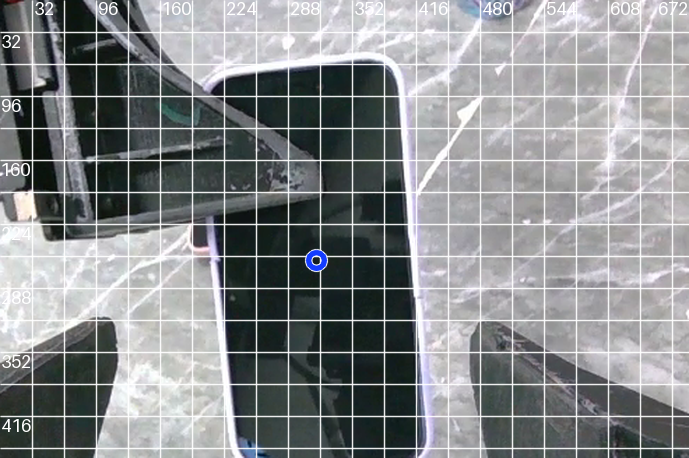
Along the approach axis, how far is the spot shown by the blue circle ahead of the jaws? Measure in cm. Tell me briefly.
Close to 5.7 cm.
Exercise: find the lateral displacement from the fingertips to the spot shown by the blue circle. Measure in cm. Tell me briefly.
Probably 0.5 cm right.
